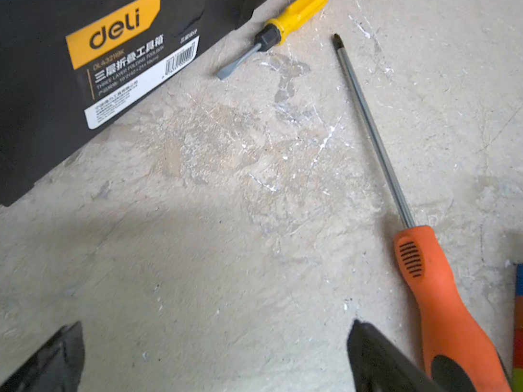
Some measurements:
Is the black toolbox seen at (12, 27) closer to the left or right edge of the photo?
(1) left (2) right

(1)

If both were identical tools, which would look smaller to this wrist camera, the small yellow screwdriver seen at (291, 17) or the orange-handled screwdriver seen at (447, 312)?
(1) the small yellow screwdriver (2) the orange-handled screwdriver

(1)

If depth keying removed only the more distant of the orange-handled screwdriver seen at (447, 312) and the small yellow screwdriver seen at (291, 17), would the small yellow screwdriver seen at (291, 17) stay in the picture?
(1) no (2) yes

(1)

